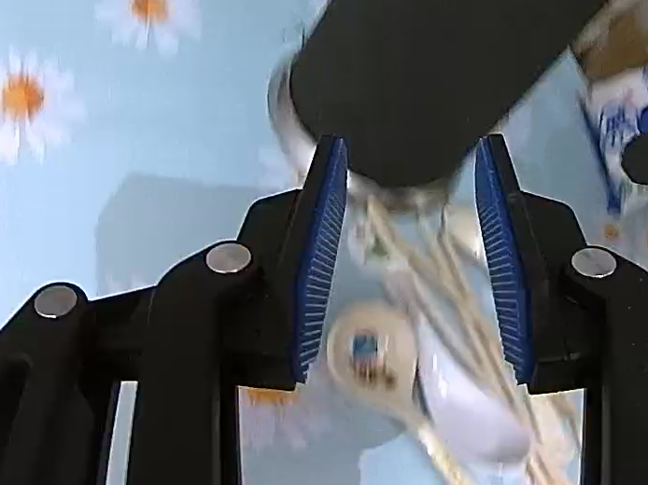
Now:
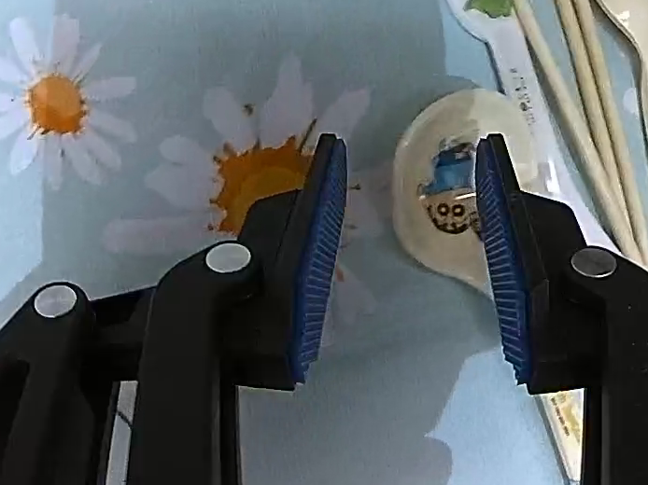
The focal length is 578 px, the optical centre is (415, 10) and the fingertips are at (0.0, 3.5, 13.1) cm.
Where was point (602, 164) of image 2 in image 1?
[476, 356]
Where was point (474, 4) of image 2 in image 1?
[370, 256]
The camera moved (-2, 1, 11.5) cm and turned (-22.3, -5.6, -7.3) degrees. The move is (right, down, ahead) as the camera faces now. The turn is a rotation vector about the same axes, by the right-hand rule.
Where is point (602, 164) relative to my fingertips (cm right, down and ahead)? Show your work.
Same point in image 1: (476, 356)
Lens distortion: too large to triangulate
Depth by eye ≈ 16.8 cm
Right of the camera ≈ 5.8 cm
Down from the camera ≈ 4.8 cm
From the fingertips = (right, down, depth) - fingertips = (5.8, 4.8, 16.8) - (0.0, 3.5, 13.1) = (5.8, 1.3, 3.7) cm
Between the fingers? no
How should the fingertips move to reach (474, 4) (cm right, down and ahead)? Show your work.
Same point in image 1: (370, 256)
Lens distortion: too large to triangulate
Depth by eye ≈ 16.6 cm
Right of the camera = (x - centre x) * depth / focal length = (474 - 415) * 16.6 / 578 = 1.7 cm
Down from the camera = (y - centre y) * depth / focal length = (4 - 10) * 16.6 / 578 = -0.2 cm
From the fingertips = (right, down, depth) - fingertips = (1.7, -0.2, 16.6) - (0.0, 3.5, 13.1) = (1.7, -3.7, 3.5) cm
Between the fingers? no
